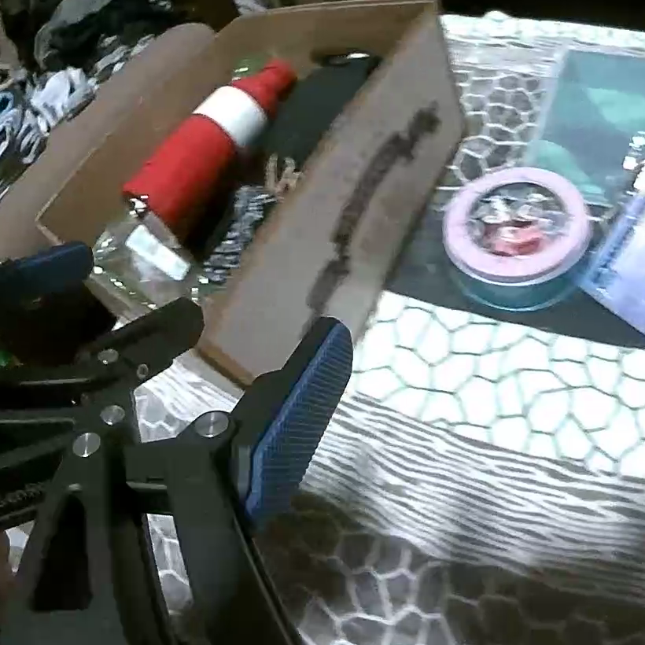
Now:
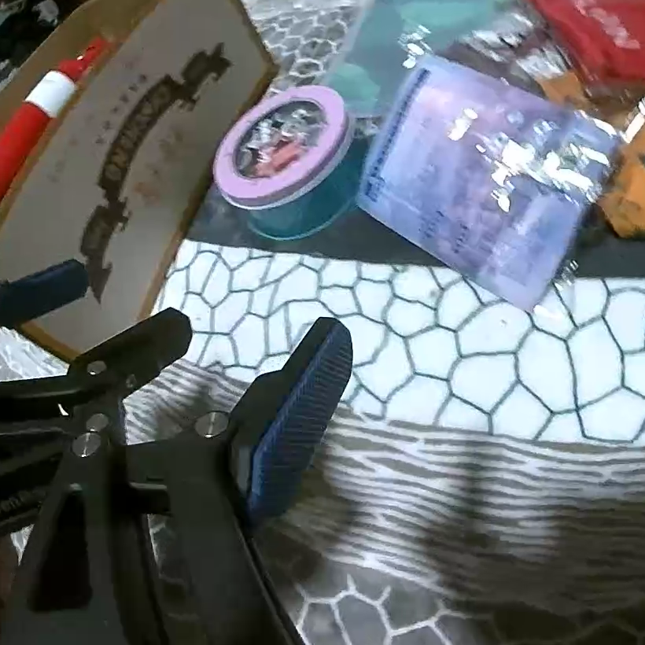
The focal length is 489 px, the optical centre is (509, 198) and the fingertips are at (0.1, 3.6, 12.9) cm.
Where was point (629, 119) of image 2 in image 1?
out of view
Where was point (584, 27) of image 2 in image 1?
out of view
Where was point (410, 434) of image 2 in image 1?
[638, 487]
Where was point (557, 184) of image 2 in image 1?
out of view
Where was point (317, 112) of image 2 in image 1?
[552, 198]
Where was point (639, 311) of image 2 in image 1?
out of view
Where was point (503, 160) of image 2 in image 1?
out of view
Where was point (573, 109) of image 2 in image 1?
out of view
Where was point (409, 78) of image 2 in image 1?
[641, 183]
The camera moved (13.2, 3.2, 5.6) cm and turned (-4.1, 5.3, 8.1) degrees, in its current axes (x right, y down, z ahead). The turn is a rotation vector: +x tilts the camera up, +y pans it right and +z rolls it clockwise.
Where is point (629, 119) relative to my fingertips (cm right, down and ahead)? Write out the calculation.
Match in image 1: out of view, so can't triangulate
Depth ≈ 27.5 cm
Right of the camera ≈ 7.0 cm
Down from the camera ≈ -4.5 cm
Offset = (right, down, depth) − fingertips = (7.0, -4.5, 27.5) − (0.1, 3.6, 12.9) = (6.9, -8.1, 14.6) cm
Would closing now pinch that exact spot? no
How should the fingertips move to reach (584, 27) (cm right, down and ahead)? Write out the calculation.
Match in image 1: out of view, so can't triangulate
Depth ≈ 30.2 cm
Right of the camera ≈ 4.9 cm
Down from the camera ≈ -11.2 cm
Offset = (right, down, depth) − fingertips = (4.9, -11.2, 30.2) − (0.1, 3.6, 12.9) = (4.8, -14.8, 17.3) cm
Would closing now pinch that exact spot? no
